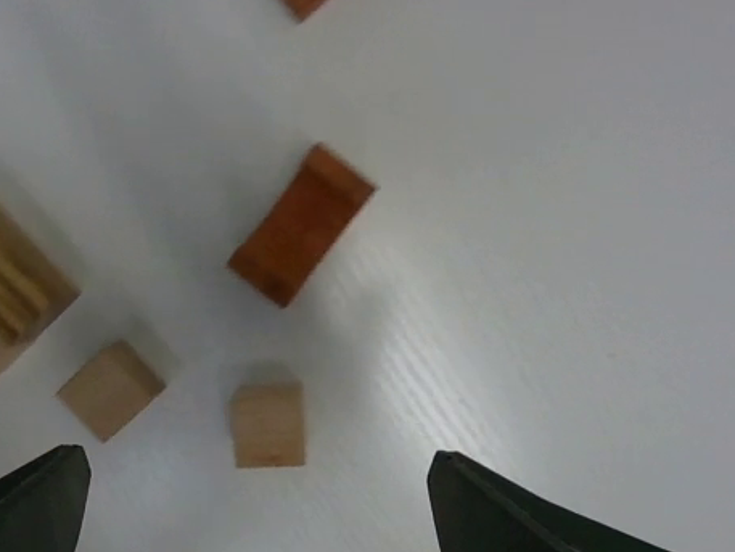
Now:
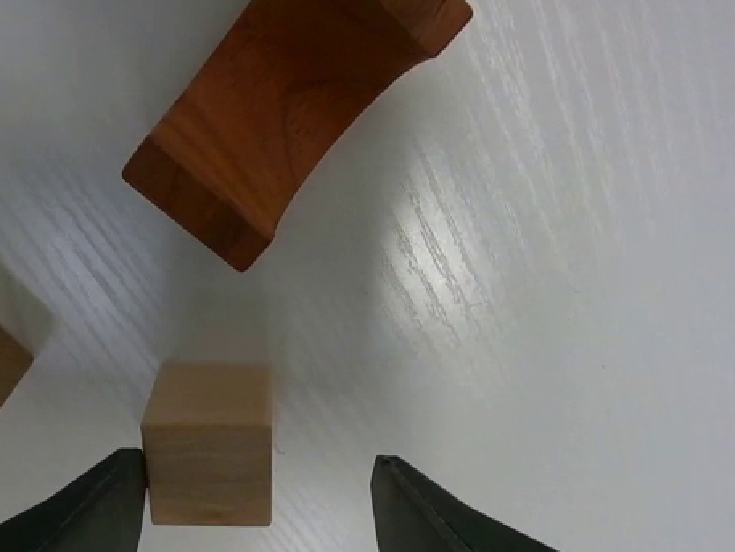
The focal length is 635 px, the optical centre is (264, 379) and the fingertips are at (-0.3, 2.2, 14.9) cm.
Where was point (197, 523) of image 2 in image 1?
[262, 465]
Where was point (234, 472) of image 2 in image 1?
[283, 427]
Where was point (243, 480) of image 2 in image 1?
[288, 432]
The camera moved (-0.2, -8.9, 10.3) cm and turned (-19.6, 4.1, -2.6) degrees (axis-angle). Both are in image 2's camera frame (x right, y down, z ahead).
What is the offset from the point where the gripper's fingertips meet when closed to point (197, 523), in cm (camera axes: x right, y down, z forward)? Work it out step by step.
In image 1: (262, 465)
Lens distortion: small
Corrected for the turn = (262, 465) rotated by (19.6, -4.1, 2.6) degrees = (217, 244)
Disparity in y = 244 - 523 = -279 px
Pixels from centre = 244 - 379 = -135 px
Depth = (focal length * move down - pixels from centre * move ahead) / disparity = (635 * (-8.9) - (-135) * 10.3) / (-279) = (-5651.5 - (-1390.5)) / (-279) = -4261 / (-279) = 15.3 cm
Right of the camera = (x - centre x) * depth / focal length = (197 - 264) * 15.3 / 635 = -1.6 cm
Down from the camera = (y - centre y) * depth / focal length = (523 - 379) * 15.3 / 635 = 3.5 cm
Offset = (right, down, depth) - fingertips = (-1.6, 3.5, 15.3) - (-0.3, 2.2, 14.9) = (-1.3, 1.3, 0.4) cm
Is that point where the fingertips would close? maybe
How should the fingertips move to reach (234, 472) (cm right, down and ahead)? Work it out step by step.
In image 1: (283, 427)
Lens distortion: small
Corrected for the turn = (283, 427) rotated by (19.6, -4.1, 2.6) degrees = (240, 205)
Disparity in y = 205 - 472 = -267 px
Pixels from centre = 205 - 379 = -174 px
Depth = (focal length * move down - pixels from centre * move ahead) / disparity = (635 * (-8.9) - (-174) * 10.3) / (-267) = (-5651.5 - (-1792.2)) / (-267) = -3859.3 / (-267) = 14.5 cm
Right of the camera = (x - centre x) * depth / focal length = (234 - 264) * 14.5 / 635 = -0.7 cm
Down from the camera = (y - centre y) * depth / focal length = (472 - 379) * 14.5 / 635 = 2.1 cm
Offset = (right, down, depth) - fingertips = (-0.7, 2.1, 14.5) - (-0.3, 2.2, 14.9) = (-0.4, -0.1, -0.4) cm
Is that point where the fingertips would close? yes
